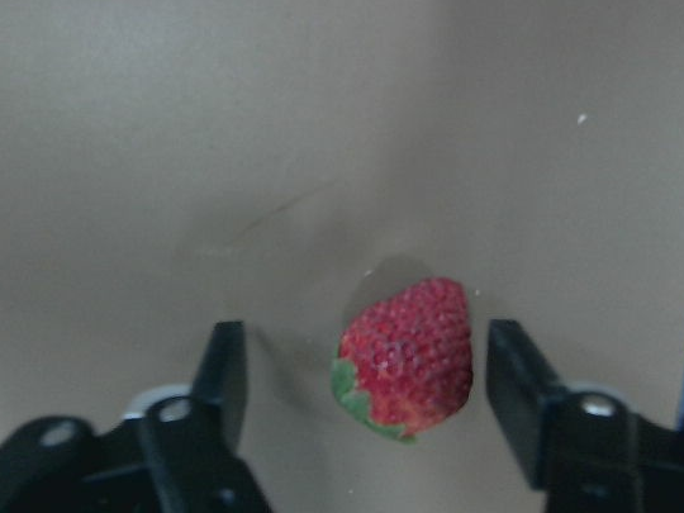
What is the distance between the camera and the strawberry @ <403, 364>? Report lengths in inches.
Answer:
5.0
